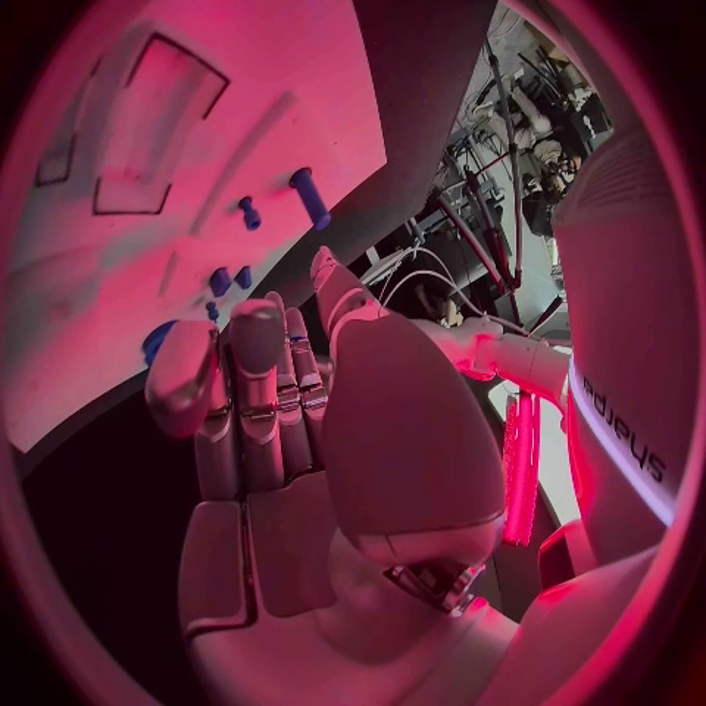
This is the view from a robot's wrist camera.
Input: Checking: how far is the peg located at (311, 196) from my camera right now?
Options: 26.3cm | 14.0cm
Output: 14.0cm
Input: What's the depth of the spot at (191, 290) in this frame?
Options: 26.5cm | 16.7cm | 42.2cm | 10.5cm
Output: 16.7cm
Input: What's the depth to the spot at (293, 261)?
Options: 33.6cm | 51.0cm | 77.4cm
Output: 33.6cm
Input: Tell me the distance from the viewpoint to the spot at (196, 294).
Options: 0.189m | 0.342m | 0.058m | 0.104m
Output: 0.189m
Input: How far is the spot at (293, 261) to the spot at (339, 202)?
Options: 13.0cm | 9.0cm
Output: 13.0cm
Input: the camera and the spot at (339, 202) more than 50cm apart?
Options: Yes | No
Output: No
